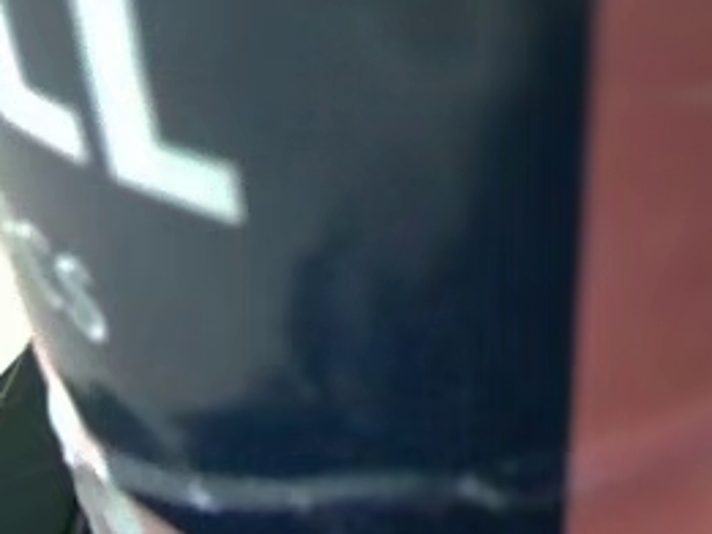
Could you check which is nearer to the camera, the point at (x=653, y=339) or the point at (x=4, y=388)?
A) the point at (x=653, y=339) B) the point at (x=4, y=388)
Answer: A) the point at (x=653, y=339)
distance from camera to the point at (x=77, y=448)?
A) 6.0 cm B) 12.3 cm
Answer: A) 6.0 cm
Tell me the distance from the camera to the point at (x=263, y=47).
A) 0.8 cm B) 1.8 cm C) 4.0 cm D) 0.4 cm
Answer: C) 4.0 cm
